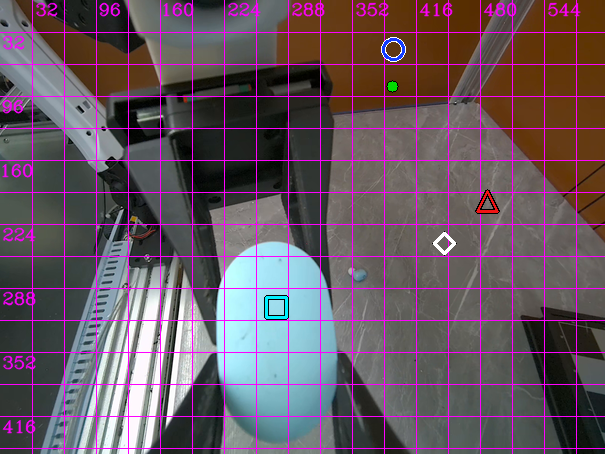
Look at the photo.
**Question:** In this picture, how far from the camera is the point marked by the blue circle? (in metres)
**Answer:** About 0.614 m.

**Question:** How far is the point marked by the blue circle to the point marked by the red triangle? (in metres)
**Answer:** About 0.386 m.

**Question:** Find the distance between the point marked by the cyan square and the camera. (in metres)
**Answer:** About 0.083 m.

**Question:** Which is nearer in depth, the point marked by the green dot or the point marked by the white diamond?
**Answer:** The point marked by the white diamond.

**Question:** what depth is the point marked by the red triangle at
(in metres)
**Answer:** About 0.516 m.

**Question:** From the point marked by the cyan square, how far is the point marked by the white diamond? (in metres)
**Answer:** About 0.453 m.

